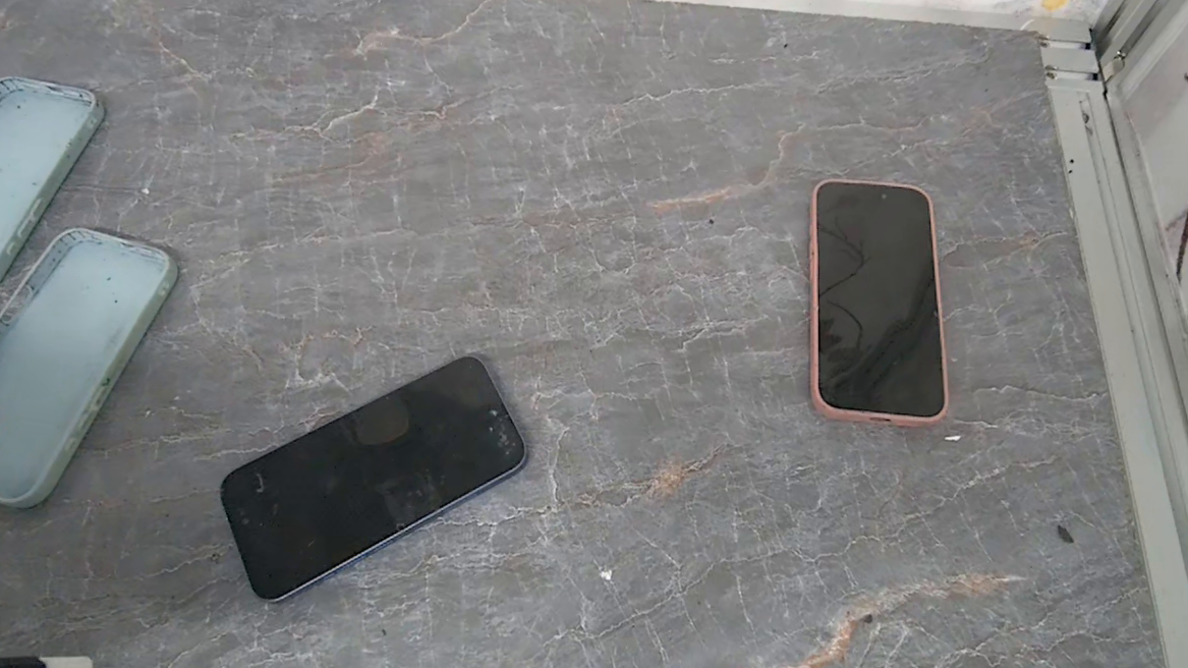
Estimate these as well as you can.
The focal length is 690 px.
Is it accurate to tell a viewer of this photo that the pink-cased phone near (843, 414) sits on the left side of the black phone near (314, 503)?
no
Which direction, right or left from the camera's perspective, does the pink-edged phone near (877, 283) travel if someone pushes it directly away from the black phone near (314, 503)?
right
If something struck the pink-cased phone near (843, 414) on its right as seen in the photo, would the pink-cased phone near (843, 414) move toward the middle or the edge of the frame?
the middle
